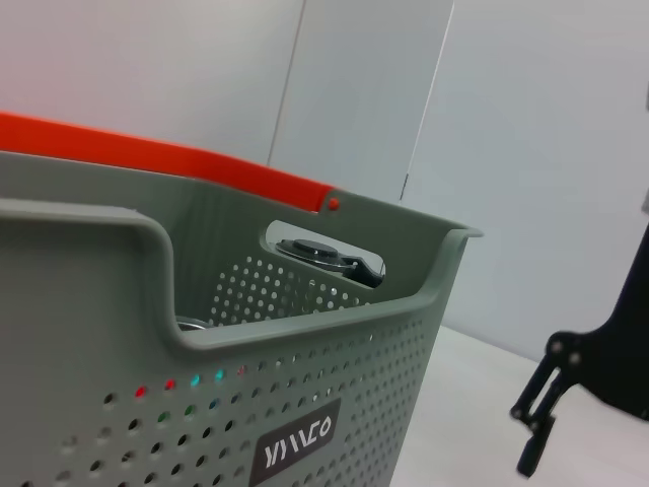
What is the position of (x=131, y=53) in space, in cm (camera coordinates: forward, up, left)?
(48.2, 15.0, 14.5)

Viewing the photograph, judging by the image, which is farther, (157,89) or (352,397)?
(157,89)

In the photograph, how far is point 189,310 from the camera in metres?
0.513

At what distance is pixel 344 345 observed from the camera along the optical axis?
0.264 m

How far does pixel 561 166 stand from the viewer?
0.866 metres

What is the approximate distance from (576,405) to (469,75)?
1.608 ft

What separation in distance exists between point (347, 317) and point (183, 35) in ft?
1.194

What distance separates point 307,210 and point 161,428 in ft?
0.975

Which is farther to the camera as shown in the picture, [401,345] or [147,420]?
[401,345]

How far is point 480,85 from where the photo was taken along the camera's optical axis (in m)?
0.920

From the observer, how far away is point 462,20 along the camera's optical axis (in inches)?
36.52

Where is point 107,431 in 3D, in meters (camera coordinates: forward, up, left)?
(0.173, -0.051, 0.058)

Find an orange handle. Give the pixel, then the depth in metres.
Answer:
(163, 163), 0.476 metres

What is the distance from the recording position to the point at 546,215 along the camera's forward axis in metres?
0.877

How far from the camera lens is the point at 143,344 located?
17.1 centimetres

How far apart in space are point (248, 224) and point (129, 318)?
0.333m

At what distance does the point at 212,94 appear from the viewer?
22.37 inches

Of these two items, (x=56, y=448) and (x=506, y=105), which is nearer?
(x=56, y=448)
